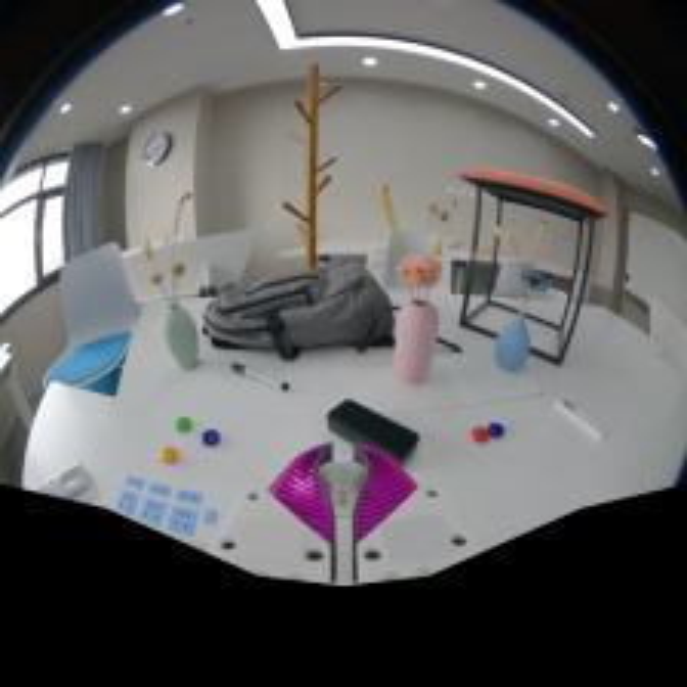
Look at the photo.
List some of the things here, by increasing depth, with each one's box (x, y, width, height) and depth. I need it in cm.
- small colored ball: [202, 429, 19, 16]; 35.0 cm
- small colored ball: [472, 426, 19, 16]; 36.1 cm
- small colored ball: [175, 417, 18, 15]; 36.5 cm
- pink vase: [393, 301, 46, 82]; 45.4 cm
- green vase: [166, 304, 33, 67]; 49.3 cm
- blue vase: [494, 313, 37, 58]; 51.5 cm
- gray backpack: [202, 261, 194, 98]; 57.8 cm
- wooden coat rack: [282, 64, 58, 206]; 78.8 cm
- blue and white chair: [383, 230, 68, 64]; 145.3 cm
- blue and white chair: [491, 258, 40, 39]; 209.3 cm

